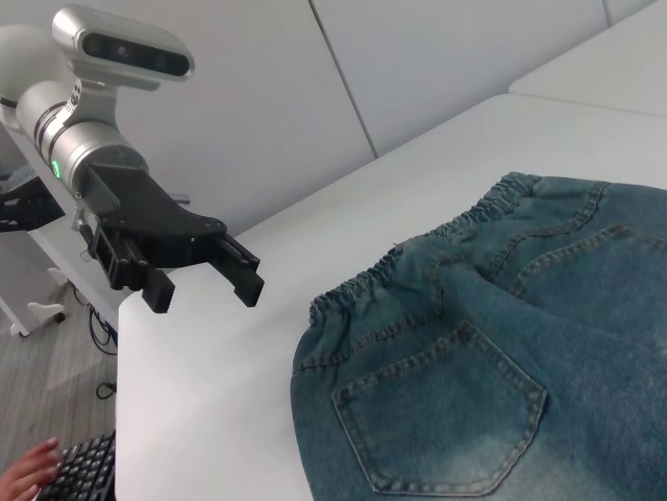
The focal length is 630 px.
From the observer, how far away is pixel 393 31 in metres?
0.843

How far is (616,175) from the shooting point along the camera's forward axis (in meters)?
0.568

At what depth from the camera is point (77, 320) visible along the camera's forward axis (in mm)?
2771

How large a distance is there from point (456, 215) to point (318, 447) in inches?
11.91

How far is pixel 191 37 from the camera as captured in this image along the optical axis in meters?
0.765

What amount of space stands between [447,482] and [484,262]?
0.214 metres

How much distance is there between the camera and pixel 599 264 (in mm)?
457

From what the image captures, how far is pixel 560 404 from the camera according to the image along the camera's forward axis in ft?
1.162

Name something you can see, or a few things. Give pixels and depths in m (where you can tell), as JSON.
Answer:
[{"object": "waist", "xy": [417, 272], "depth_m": 0.533}, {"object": "keyboard", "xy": [74, 471]}]

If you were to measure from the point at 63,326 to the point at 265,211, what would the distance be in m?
2.249

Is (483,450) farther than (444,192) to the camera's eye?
No

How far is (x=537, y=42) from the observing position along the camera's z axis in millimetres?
917

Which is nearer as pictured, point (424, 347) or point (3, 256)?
point (424, 347)

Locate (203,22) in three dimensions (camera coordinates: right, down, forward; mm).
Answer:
(-164, -276, 765)

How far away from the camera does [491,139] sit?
30.50 inches

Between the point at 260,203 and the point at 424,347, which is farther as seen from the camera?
the point at 260,203

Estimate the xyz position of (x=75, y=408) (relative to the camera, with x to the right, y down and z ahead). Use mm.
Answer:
(-870, 514, 2094)

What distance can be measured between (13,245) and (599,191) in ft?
9.367
